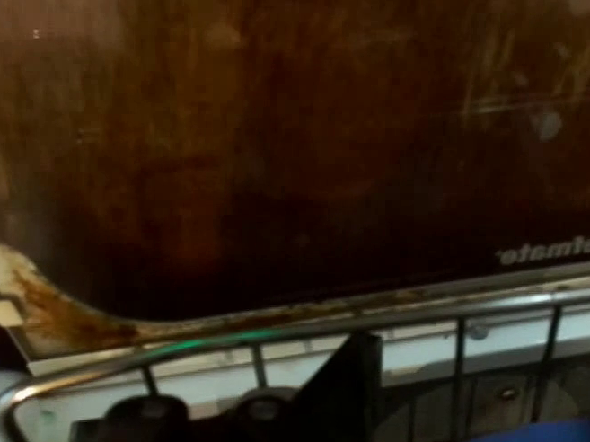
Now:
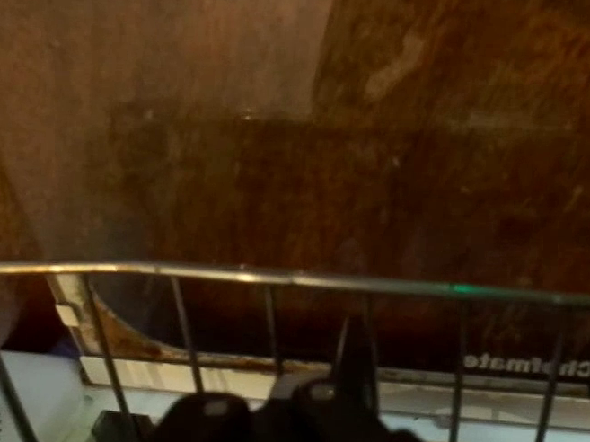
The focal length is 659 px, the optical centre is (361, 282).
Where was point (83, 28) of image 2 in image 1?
out of view
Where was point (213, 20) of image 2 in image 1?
out of view
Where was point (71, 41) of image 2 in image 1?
out of view
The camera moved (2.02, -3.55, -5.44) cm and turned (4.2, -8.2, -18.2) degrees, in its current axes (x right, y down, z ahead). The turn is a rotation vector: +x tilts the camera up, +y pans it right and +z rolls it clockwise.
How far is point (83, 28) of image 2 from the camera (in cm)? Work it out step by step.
Same point in image 1: out of view, so can't triangulate
Estimated depth ~ 17.4 cm
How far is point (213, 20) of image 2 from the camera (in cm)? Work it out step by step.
Same point in image 1: out of view, so can't triangulate
Estimated depth ~ 16.7 cm
